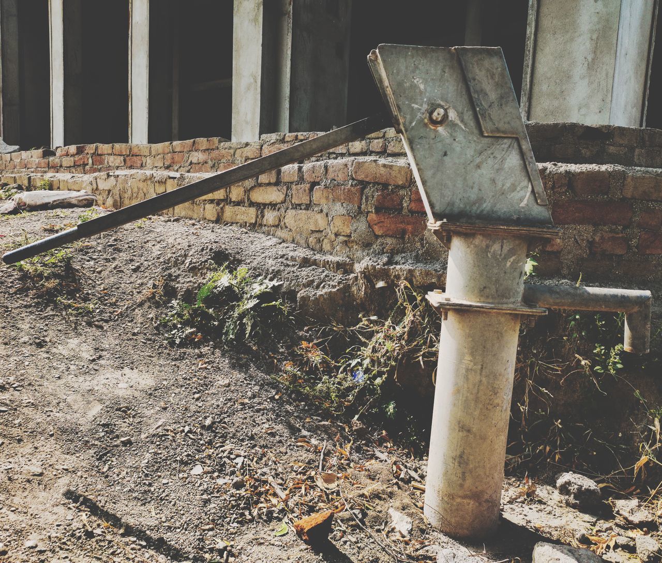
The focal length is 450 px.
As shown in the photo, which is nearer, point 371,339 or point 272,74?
point 371,339

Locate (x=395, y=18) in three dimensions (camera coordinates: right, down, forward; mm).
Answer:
(974, -3968, 6863)

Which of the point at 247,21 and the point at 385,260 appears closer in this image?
the point at 385,260

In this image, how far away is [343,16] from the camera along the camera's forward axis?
518 centimetres

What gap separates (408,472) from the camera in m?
1.71

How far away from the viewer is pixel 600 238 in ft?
6.43

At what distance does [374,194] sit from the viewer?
2.19 metres

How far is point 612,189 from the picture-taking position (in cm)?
193

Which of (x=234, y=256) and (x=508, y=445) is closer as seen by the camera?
(x=508, y=445)

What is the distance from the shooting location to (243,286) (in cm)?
232

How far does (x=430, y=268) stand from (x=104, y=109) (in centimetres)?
802

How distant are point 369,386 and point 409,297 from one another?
0.44 meters

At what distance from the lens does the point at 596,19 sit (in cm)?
311

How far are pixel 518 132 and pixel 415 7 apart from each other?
21.4ft

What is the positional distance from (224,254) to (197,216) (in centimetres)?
74

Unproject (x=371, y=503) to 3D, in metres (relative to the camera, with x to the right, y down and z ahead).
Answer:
(0.14, 0.75, 1.53)

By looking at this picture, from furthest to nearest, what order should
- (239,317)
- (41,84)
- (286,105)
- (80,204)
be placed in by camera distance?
1. (41,84)
2. (286,105)
3. (80,204)
4. (239,317)

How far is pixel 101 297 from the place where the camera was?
241cm

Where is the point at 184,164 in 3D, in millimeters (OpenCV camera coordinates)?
(-1273, -1013, 3941)

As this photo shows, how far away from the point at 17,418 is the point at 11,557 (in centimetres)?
58

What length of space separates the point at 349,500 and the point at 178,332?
1.16 m

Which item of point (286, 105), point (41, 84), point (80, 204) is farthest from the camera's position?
point (41, 84)

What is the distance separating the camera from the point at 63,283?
94.6 inches
